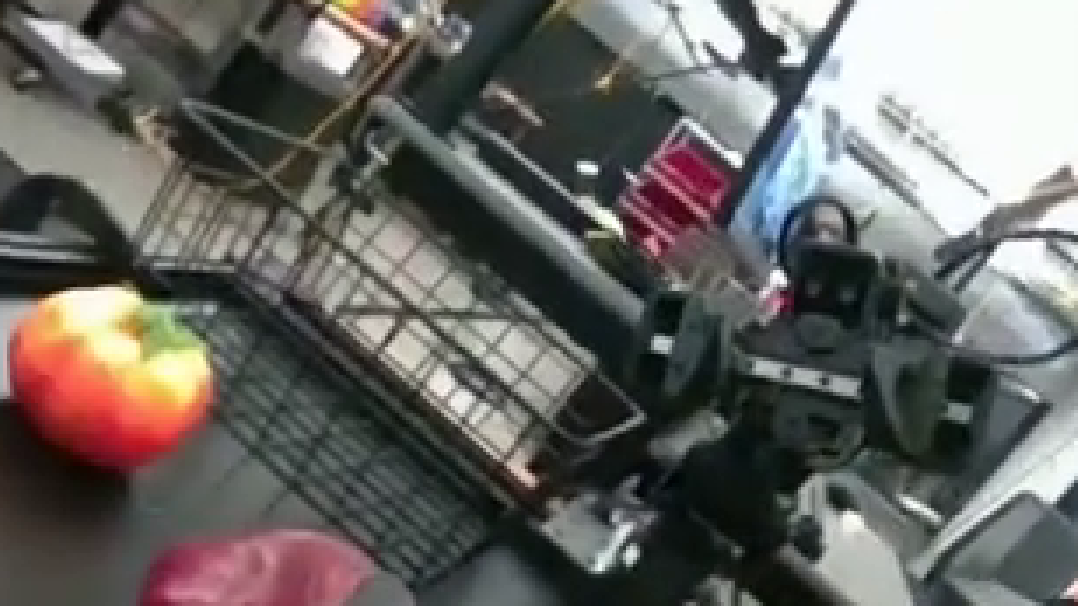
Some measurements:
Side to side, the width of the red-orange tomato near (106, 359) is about 79 millimeters.
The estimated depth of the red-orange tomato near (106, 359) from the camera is 454 millimeters.
